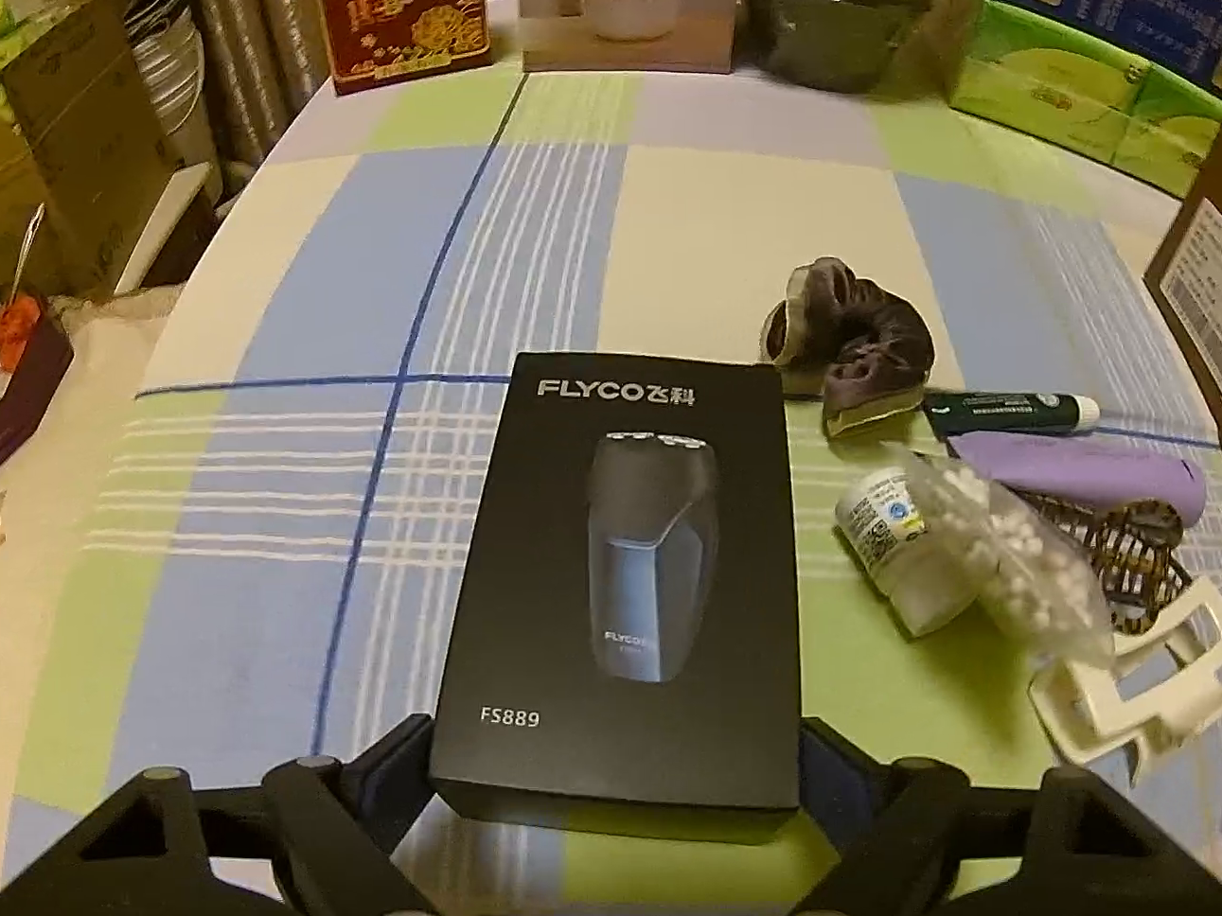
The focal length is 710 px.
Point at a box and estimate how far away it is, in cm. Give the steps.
Position in the image: (621, 661)
Edges: (463, 583), (796, 606)
Apparent size = √((796 − 463)² + (606 − 583)²) = 334 px
Actual size ≈ 7.5 cm
Depth = focal length × actual size / apparent size = 710 × 7.5 / 334 = 15.9 cm
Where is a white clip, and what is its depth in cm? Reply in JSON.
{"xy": [1084, 713], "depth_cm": 16.7}
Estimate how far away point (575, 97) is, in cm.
35.4
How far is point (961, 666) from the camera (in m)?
0.198
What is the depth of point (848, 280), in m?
0.226
